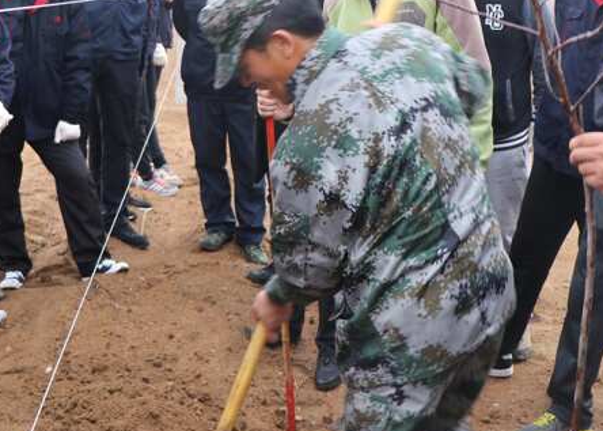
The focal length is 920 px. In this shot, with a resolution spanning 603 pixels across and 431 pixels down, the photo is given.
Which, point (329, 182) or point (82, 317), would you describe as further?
point (82, 317)

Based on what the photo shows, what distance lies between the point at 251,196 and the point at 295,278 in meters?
3.62

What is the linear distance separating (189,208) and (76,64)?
231cm

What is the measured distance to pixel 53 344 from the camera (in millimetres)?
4877

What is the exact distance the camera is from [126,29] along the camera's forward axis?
6.03m

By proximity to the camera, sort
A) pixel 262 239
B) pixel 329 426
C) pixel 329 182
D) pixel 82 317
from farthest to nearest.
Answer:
pixel 262 239, pixel 82 317, pixel 329 426, pixel 329 182

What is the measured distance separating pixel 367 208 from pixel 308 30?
1.72ft

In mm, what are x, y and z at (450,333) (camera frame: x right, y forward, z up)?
(407, 2557, -324)

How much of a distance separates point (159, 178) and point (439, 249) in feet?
19.3

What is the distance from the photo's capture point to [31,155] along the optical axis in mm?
9451

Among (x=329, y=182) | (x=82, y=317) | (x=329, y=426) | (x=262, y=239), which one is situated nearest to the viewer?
(x=329, y=182)

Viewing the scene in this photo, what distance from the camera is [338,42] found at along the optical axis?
2565 mm

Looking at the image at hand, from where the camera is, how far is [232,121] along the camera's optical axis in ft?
19.9

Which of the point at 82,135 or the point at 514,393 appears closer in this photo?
the point at 514,393

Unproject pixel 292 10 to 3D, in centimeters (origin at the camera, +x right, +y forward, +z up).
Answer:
(-2, 252, 56)

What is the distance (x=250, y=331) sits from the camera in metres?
5.07

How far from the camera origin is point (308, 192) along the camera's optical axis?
244 centimetres

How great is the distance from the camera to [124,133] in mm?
6216

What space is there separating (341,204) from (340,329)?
1.33 feet

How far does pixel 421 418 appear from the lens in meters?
2.61

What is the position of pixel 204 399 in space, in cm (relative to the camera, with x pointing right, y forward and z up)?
(-46, 438, -87)

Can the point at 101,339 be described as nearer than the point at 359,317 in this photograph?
No

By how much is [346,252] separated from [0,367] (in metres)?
2.75
